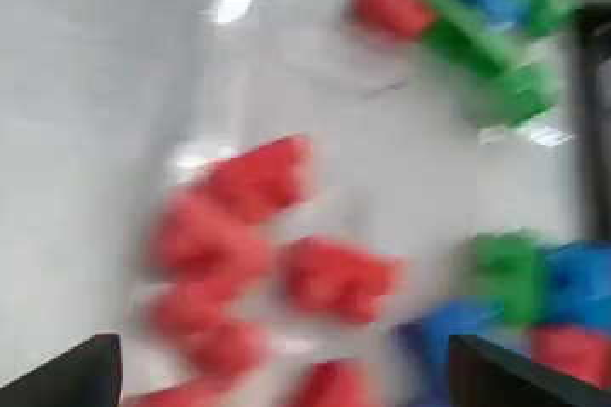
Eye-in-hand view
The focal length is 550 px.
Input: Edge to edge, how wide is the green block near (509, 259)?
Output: approximately 4.6 centimetres
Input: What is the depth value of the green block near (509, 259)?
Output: approximately 38.1 centimetres
